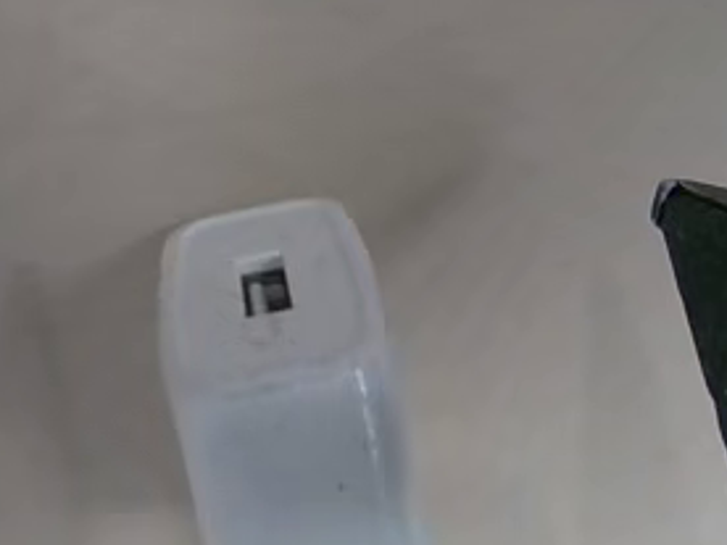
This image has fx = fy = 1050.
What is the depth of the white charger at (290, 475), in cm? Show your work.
Actual span ~ 1.9 cm
Edges: (194, 494), (405, 453)
Span in the image = sqrt((405 - 194)**2 + (494 - 453)**2) = 215 px
Depth = focal length * actual span / span in the image = 1050 * 1.9 / 215 = 9.3 cm
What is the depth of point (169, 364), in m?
0.092
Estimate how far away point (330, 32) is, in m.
0.114
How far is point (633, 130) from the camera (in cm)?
12.0
